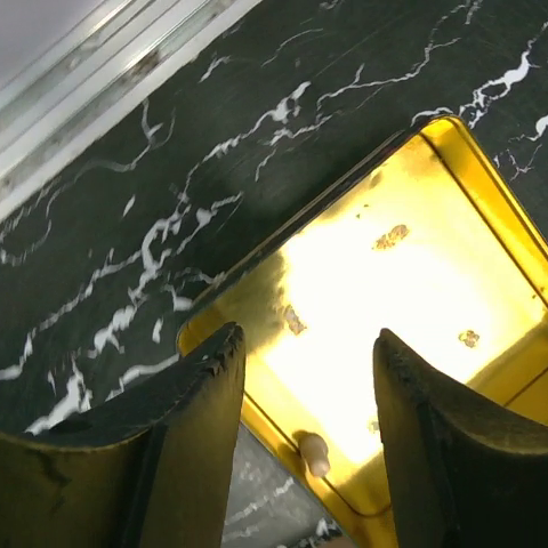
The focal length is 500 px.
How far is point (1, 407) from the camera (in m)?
0.265
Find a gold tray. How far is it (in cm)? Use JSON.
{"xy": [414, 256], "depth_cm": 28.2}
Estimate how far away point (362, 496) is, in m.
0.291
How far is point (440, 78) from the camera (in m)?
0.275
